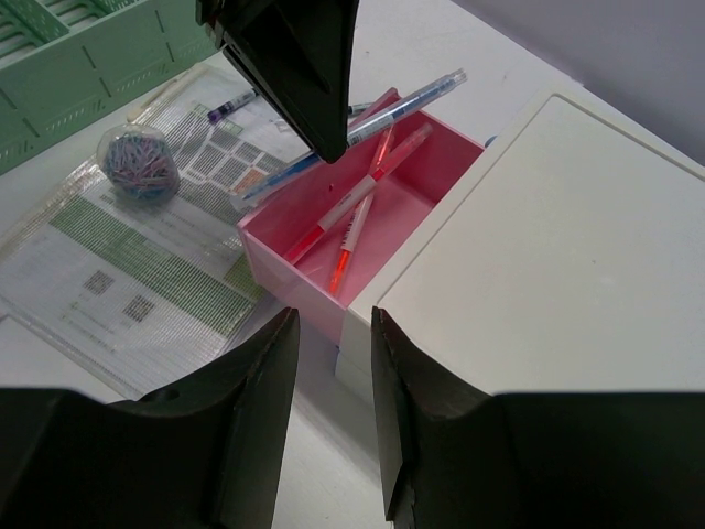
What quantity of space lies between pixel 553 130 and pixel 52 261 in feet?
1.373

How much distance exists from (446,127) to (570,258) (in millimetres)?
116

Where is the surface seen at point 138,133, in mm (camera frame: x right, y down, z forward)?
(-197, -125, 392)

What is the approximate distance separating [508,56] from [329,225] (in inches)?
16.62

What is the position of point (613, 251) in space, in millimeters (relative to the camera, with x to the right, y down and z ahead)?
(149, -11, 246)

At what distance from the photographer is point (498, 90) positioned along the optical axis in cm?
52.6

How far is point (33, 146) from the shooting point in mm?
423

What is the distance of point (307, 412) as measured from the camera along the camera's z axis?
13.49 inches

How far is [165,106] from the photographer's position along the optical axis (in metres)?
0.464

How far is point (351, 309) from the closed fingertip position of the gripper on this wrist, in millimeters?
66

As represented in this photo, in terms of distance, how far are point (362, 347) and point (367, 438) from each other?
0.128 metres

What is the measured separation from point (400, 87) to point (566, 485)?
538mm

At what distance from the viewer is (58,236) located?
38.9 centimetres

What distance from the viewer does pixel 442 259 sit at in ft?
0.768

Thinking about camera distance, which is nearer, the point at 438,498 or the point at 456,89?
the point at 438,498

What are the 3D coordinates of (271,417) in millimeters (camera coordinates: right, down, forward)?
(-19, 34, 102)

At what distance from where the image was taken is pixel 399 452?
0.237 ft

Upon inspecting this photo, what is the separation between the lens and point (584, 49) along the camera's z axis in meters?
0.542

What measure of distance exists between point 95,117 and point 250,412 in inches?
19.23

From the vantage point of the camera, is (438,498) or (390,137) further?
(390,137)

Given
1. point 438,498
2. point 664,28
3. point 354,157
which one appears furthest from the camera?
point 664,28

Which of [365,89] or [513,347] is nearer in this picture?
[513,347]

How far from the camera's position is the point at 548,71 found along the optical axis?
1.808 feet

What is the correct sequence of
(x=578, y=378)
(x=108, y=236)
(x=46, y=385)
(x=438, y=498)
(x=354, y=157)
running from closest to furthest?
1. (x=438, y=498)
2. (x=578, y=378)
3. (x=354, y=157)
4. (x=46, y=385)
5. (x=108, y=236)

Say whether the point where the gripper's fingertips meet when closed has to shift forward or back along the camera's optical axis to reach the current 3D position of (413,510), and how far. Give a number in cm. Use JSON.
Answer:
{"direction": "back", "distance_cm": 7.7}

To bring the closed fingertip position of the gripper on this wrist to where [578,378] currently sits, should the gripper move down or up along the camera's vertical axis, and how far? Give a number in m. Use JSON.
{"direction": "down", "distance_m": 0.036}

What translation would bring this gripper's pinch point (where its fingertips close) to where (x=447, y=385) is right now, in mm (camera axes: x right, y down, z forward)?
(25, 6, -66)
